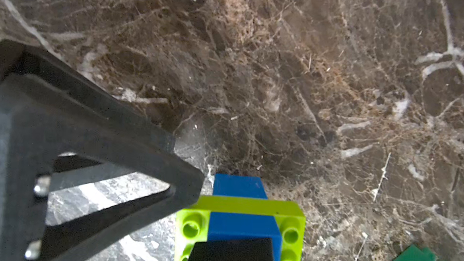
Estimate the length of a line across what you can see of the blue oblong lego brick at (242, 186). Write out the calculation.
Real span ≈ 3.1 cm
Endpoints: (213, 184), (263, 188)
Apparent span = sqrt((263 - 213)^2 + (188 - 184)^2) = 50 px
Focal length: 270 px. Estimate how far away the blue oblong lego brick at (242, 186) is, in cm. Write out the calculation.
Depth = focal length * real span / apparent span = 270 * 3.1 / 50 = 16.7 cm
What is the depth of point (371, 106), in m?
0.185
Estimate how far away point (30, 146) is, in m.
0.071
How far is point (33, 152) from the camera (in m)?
0.072
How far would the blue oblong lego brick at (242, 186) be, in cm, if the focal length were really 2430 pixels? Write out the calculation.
Depth = focal length * real span / apparent span = 2430 * 3.1 / 50 = 150.7 cm
